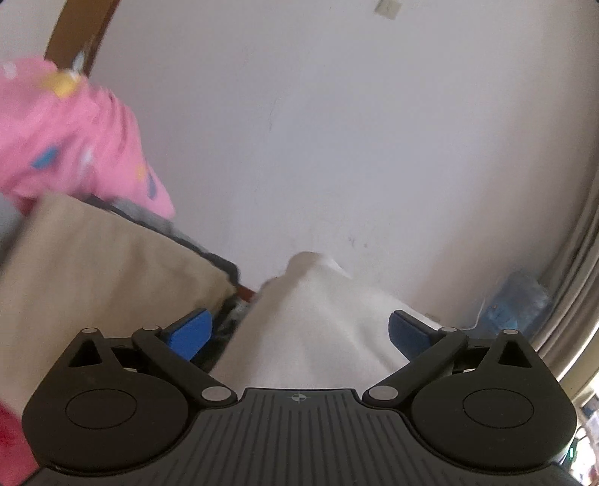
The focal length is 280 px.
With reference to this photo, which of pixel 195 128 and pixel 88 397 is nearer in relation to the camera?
pixel 88 397

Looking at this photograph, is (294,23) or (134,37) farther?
(134,37)

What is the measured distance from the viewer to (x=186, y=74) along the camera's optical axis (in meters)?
1.024

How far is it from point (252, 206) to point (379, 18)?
0.952 meters

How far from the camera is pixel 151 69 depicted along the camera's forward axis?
3.428ft

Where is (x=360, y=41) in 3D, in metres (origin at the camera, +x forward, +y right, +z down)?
(0.854, 0.228, -0.762)

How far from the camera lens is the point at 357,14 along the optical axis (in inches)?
31.95

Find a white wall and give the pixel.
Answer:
[337,130]

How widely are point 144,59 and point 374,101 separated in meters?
1.123

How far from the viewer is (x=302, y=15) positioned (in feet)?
2.792

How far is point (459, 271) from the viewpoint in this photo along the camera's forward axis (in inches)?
42.71

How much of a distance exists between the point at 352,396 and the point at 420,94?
3.628 feet

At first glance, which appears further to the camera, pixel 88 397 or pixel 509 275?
pixel 509 275

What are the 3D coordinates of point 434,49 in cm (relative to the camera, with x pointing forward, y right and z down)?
(80.4, 51.3, -74.3)

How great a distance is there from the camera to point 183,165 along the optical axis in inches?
46.59

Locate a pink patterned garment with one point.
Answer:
(69, 141)

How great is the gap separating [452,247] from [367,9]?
1.028m

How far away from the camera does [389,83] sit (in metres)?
0.894

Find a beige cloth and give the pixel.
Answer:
[95,269]

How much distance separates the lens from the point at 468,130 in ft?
2.915
